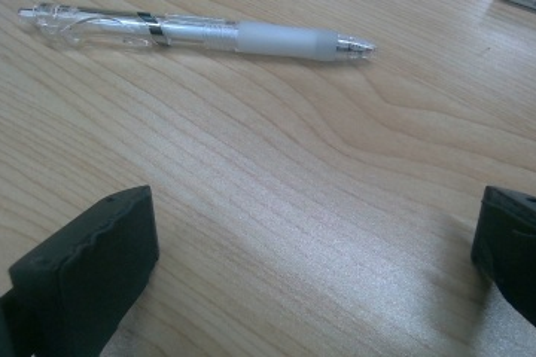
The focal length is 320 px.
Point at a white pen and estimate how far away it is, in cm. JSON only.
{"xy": [73, 26], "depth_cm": 13.2}
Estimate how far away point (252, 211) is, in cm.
10.3
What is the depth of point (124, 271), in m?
0.070
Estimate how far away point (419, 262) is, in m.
0.096
